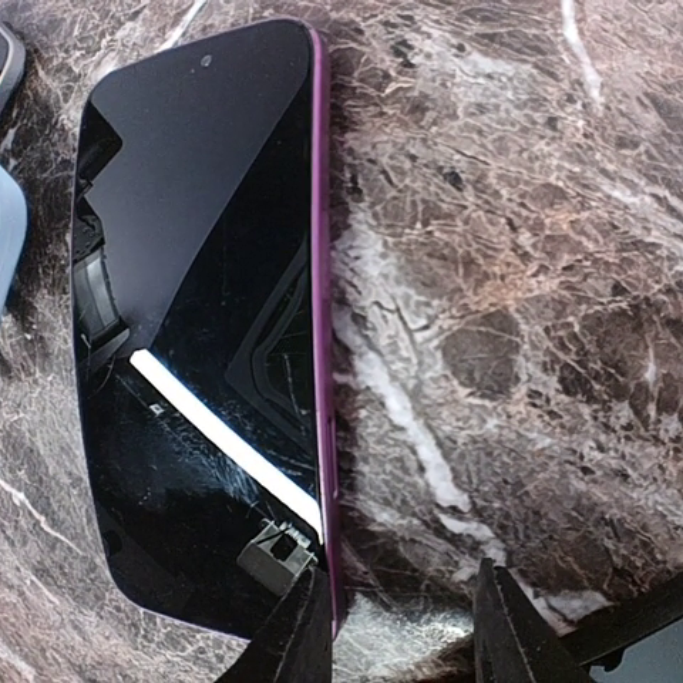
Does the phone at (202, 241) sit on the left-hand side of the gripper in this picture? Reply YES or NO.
YES
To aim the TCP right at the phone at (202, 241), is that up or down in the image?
up
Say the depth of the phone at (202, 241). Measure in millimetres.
95
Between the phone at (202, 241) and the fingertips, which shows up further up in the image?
the phone at (202, 241)
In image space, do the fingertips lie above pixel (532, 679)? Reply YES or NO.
YES
